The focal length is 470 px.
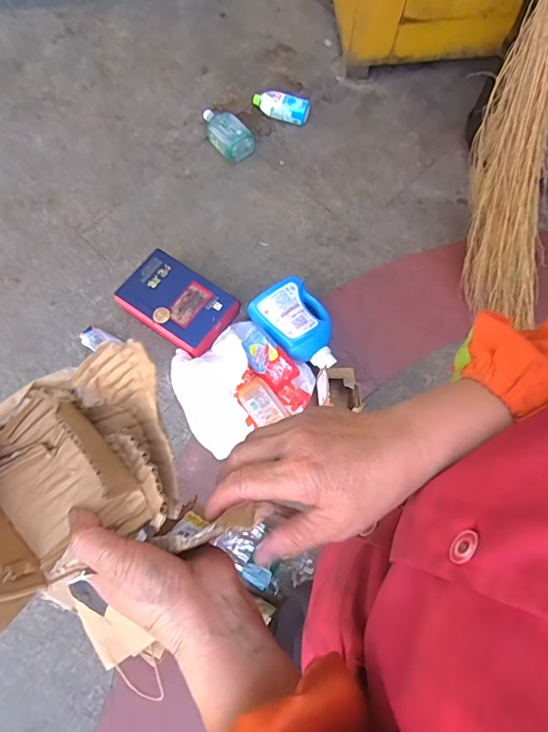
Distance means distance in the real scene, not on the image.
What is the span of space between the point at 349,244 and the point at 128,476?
1.275 meters

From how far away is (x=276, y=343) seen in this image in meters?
1.246

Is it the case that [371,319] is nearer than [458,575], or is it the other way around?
[458,575]

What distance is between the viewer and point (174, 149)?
1.544m

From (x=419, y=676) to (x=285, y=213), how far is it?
4.634ft

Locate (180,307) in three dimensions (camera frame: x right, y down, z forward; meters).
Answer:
(-0.256, -0.159, 1.256)

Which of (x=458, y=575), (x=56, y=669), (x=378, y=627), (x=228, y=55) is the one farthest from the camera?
(x=228, y=55)

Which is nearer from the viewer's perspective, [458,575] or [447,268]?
[458,575]

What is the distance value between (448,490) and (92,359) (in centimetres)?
22.5

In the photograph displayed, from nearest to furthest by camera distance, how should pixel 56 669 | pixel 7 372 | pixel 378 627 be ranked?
pixel 378 627
pixel 56 669
pixel 7 372

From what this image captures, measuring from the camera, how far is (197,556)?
0.298 meters

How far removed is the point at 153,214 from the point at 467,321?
1.029 m

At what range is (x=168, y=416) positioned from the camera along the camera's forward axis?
1242 mm

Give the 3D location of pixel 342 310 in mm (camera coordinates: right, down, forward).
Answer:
(199, -163, 1382)

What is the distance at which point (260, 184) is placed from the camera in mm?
1513

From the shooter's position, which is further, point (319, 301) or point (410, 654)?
point (319, 301)

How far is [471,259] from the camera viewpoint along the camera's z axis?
4.338 ft

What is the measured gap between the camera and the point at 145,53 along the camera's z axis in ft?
5.520

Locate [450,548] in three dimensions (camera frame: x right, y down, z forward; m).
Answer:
(0.087, 0.091, 0.236)

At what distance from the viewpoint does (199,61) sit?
1670 millimetres

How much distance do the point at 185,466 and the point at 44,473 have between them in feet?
2.957

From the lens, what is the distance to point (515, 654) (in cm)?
18.5

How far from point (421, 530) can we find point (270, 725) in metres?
0.123
